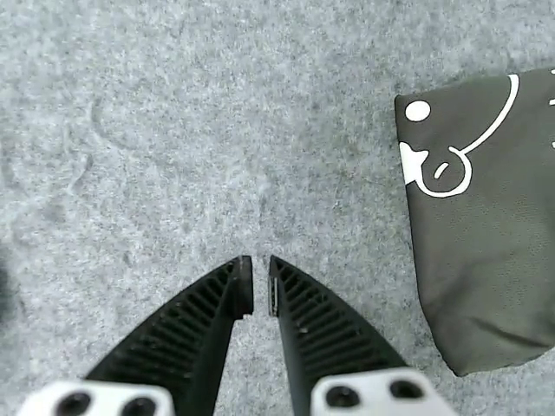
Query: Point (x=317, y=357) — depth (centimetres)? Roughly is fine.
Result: It's roughly 8 centimetres from the lens.
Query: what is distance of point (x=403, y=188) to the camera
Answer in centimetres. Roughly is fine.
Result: I'd say 21 centimetres.
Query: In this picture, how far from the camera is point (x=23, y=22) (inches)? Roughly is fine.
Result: Estimated at 8 inches.
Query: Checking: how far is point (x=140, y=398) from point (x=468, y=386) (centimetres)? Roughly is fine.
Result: The distance is about 22 centimetres.
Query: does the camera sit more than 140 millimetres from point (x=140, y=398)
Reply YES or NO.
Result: NO
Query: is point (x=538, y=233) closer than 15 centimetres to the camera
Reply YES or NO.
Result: NO
